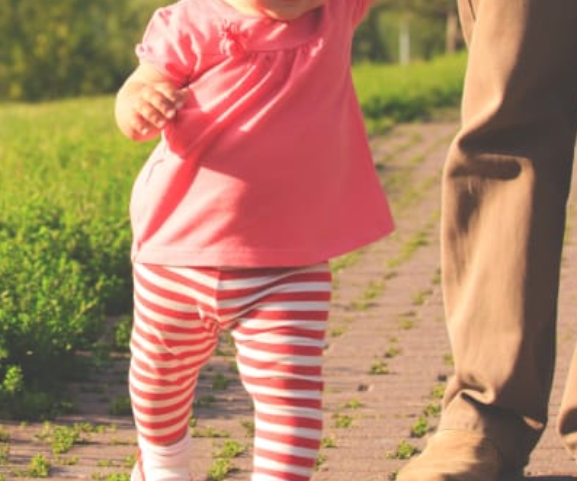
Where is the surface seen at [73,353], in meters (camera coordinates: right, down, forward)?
(-0.66, 0.35, 5.14)

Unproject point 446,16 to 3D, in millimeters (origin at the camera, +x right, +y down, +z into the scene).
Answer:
(3508, -4954, 36749)

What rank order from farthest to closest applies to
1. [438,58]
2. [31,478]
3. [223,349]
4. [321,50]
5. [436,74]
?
1. [438,58]
2. [436,74]
3. [223,349]
4. [31,478]
5. [321,50]

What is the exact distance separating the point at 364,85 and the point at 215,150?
12338mm

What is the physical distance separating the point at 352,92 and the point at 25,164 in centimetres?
488

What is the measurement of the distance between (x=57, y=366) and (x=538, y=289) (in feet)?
6.07

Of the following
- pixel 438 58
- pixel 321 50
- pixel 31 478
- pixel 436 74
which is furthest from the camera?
pixel 438 58

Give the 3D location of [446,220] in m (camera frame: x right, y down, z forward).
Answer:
(0.36, -0.05, 3.83)

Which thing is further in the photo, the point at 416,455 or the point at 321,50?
the point at 416,455

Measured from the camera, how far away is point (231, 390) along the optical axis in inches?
197

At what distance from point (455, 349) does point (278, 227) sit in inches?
28.1

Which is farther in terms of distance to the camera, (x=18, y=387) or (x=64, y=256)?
(x=64, y=256)

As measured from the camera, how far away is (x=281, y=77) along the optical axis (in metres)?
3.32

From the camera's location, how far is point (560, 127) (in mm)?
3659

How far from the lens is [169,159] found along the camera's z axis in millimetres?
3391

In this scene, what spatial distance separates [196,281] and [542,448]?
4.14 ft

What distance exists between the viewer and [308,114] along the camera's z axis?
3310mm

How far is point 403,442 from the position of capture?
4.26m

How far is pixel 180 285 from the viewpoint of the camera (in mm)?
3344

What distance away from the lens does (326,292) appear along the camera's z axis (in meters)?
3.33

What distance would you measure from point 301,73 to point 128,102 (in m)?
0.35

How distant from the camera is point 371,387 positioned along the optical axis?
5.04m

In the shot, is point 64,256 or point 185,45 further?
point 64,256
